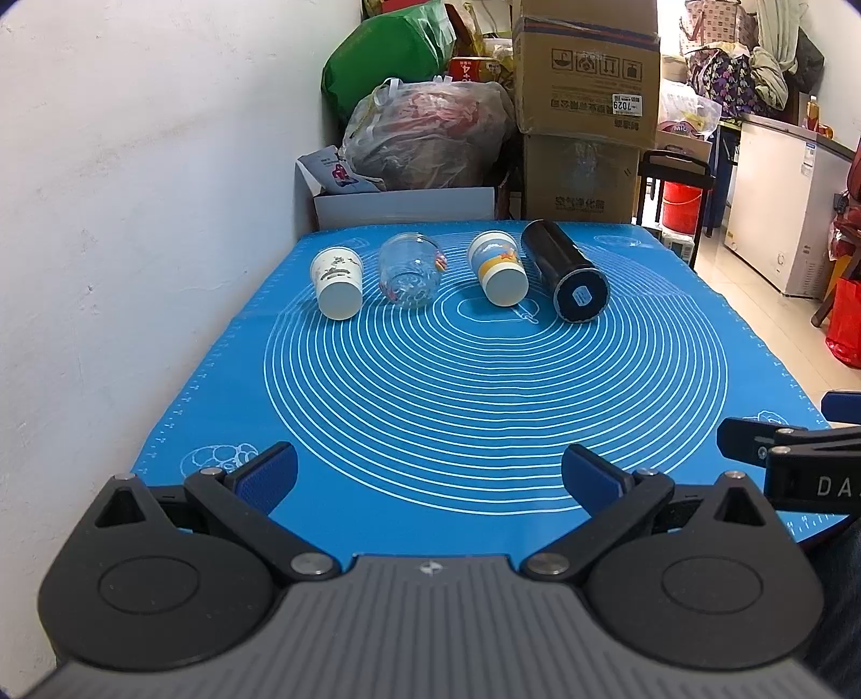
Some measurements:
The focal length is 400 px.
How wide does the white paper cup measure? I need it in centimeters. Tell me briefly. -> 5.8 centimetres
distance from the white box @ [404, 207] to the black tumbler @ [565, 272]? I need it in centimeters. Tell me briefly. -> Best guess: 42.9 centimetres.
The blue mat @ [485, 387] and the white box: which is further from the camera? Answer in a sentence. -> The white box is further.
